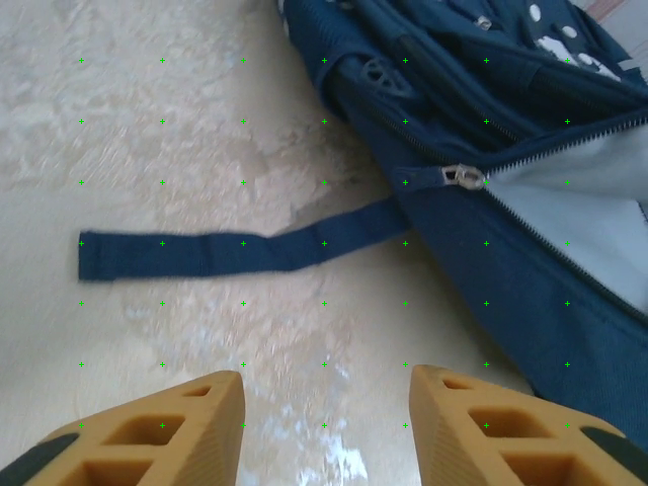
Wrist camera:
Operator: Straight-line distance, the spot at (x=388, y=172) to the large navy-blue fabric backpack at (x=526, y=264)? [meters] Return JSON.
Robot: {"value_m": 0.080}
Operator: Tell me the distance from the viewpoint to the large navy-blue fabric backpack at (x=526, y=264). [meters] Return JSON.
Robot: {"value_m": 0.171}
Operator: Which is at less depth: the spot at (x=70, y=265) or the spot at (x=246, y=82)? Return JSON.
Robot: {"value": "spot at (x=70, y=265)"}
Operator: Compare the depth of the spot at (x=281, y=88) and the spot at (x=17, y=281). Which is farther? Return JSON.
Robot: {"value": "spot at (x=281, y=88)"}
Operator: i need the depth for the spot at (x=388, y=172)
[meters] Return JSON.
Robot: {"value_m": 0.207}
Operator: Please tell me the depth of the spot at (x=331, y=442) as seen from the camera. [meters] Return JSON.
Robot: {"value_m": 0.201}
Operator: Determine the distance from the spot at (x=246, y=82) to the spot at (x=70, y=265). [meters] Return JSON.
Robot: {"value_m": 0.159}
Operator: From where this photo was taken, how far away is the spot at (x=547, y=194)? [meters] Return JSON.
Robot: {"value_m": 0.166}
